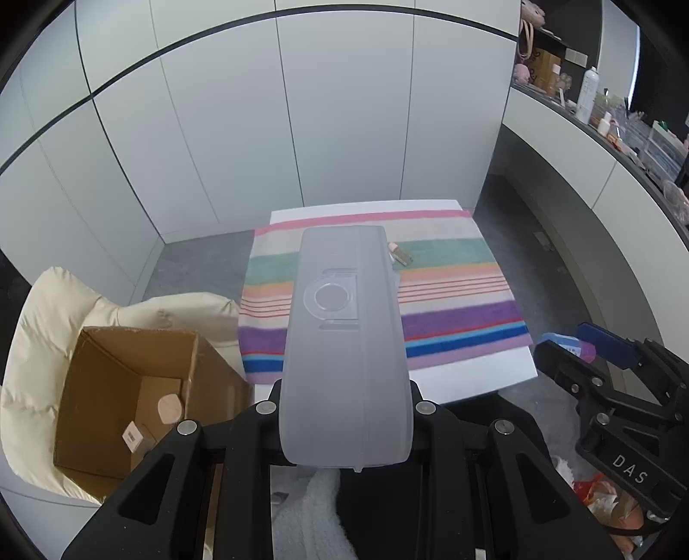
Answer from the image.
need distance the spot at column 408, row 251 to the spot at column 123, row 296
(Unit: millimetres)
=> Approximately 1291 mm.
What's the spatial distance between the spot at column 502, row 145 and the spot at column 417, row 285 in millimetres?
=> About 1705 mm apart.
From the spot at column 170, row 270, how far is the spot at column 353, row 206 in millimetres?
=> roughly 1100 mm
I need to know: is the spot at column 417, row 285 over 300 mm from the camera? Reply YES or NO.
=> YES
